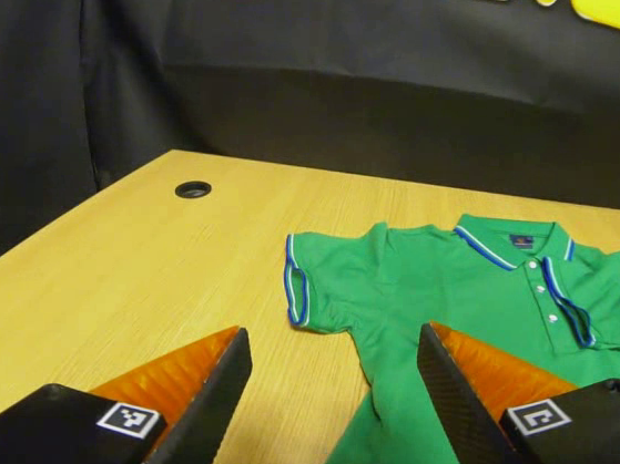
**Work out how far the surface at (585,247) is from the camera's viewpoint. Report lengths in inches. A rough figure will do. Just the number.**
14

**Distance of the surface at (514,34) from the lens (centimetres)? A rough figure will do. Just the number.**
34

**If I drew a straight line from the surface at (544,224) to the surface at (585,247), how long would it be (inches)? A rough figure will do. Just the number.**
3

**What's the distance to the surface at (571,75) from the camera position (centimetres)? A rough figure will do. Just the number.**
34

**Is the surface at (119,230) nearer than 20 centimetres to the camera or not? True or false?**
false

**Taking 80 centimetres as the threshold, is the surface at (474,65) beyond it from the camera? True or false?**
false

